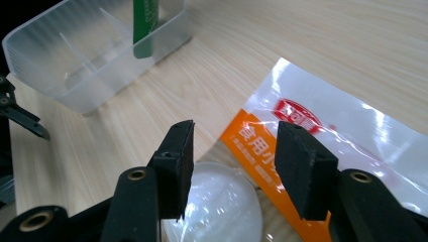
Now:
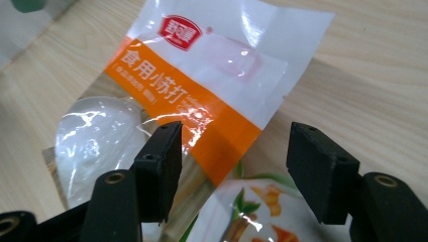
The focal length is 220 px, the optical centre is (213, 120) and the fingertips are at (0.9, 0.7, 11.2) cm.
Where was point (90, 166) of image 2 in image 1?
[200, 229]
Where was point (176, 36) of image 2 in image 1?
[291, 120]
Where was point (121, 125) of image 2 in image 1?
[233, 196]
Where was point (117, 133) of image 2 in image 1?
[227, 202]
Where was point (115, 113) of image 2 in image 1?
[227, 182]
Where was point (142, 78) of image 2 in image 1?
[255, 153]
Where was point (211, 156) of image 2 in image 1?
out of view
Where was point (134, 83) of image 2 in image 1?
[247, 156]
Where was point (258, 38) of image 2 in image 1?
[394, 156]
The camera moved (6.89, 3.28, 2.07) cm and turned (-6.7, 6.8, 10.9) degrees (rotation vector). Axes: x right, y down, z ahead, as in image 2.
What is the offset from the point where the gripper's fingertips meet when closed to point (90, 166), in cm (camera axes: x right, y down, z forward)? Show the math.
Match in image 1: (200, 229)
Lens distortion: small
With the camera's turn undone = (200, 229) rotated by (6.7, -6.8, -10.9) degrees = (193, 202)
Parallax in x = 193 - 90 = 103 px
Pixels from centre = 193 - 213 = -20 px
Depth = (focal length * move right - pixels from centre * move ahead) / parallax = (220 * 6.89 - (-20) * 2.07) / 103 = (1515.8 - (-41.4)) / 103 = 1557.2 / 103 = 15.1 cm
Right of the camera = (x - centre x) * depth / focal length = (90 - 213) * 15.1 / 220 = -8.4 cm
Down from the camera = (y - centre y) * depth / focal length = (166 - 120) * 15.1 / 220 = 3.2 cm
From the fingertips = (right, down, depth) - fingertips = (-8.4, 3.2, 15.1) - (0.9, 0.7, 11.2) = (-9.3, 2.5, 3.9) cm
Between the fingers? no
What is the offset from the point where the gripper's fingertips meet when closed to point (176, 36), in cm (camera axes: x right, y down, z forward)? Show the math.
Match in image 1: (291, 120)
Lens distortion: small
With the camera's turn undone = (291, 120) rotated by (6.7, -6.8, -10.9) degrees = (260, 83)
Parallax in x = 260 - 176 = 84 px
Pixels from centre = 260 - 213 = 47 px
Depth = (focal length * move right - pixels from centre * move ahead) / parallax = (220 * 6.89 - 47 * 2.07) / 84 = (1515.8 - 97.29) / 84 = 1418.51 / 84 = 16.9 cm
Right of the camera = (x - centre x) * depth / focal length = (176 - 213) * 16.9 / 220 = -2.8 cm
Down from the camera = (y - centre y) * depth / focal length = (36 - 120) * 16.9 / 220 = -6.5 cm
From the fingertips = (right, down, depth) - fingertips = (-2.8, -6.5, 16.9) - (0.9, 0.7, 11.2) = (-3.7, -7.2, 5.7) cm
Between the fingers? no
